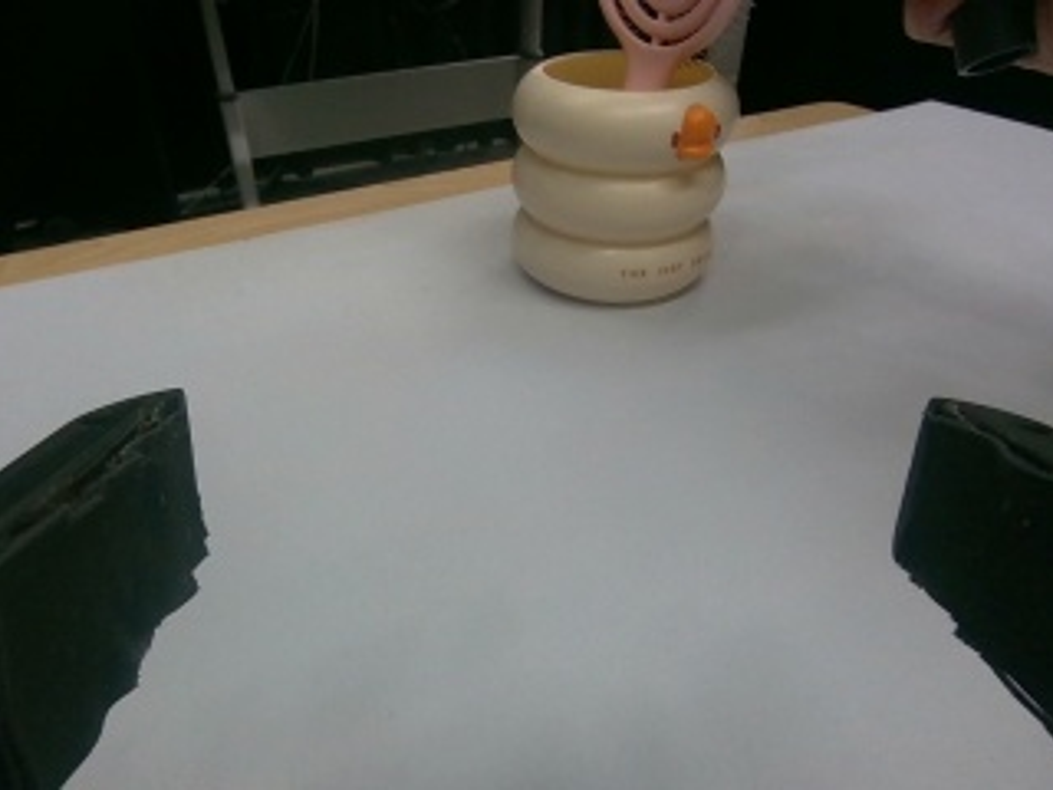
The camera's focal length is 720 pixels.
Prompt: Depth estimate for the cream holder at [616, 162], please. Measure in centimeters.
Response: 30.7

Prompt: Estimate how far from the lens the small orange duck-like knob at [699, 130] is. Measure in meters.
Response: 0.298

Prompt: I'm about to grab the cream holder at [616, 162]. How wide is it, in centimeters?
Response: 9.5

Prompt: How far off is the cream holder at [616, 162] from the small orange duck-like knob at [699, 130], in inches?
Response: 1.4

